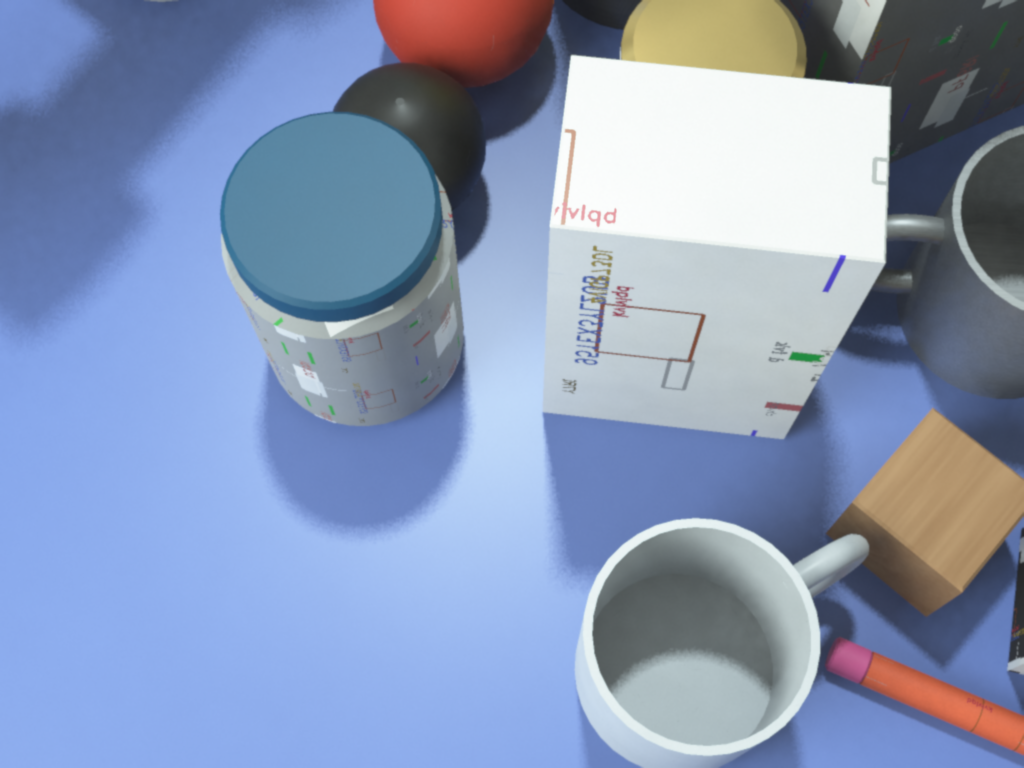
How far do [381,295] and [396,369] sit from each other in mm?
60

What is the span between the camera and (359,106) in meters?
0.552

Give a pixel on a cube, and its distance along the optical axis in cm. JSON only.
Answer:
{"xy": [934, 513], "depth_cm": 50.6}

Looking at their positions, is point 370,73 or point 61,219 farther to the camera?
point 61,219

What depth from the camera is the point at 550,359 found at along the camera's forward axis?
0.515 meters

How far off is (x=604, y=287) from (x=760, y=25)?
12.1 cm

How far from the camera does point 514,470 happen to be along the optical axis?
1.853ft

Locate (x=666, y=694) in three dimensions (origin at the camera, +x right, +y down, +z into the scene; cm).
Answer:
(5.9, 11.9, 52.9)

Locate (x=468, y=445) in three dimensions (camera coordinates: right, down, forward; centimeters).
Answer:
(-1.8, 2.5, 56.8)

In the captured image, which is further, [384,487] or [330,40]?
[330,40]

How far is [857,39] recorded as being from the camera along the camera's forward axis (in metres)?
0.499

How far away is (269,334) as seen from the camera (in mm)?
494

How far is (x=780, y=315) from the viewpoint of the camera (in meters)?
0.453

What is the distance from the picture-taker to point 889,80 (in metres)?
0.529

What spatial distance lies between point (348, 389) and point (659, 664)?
15.9cm

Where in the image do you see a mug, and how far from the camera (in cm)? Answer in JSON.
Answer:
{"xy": [952, 285], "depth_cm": 52.4}

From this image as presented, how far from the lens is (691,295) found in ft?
1.465

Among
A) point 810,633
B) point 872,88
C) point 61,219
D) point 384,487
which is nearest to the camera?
point 872,88

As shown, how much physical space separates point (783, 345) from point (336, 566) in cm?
19.9
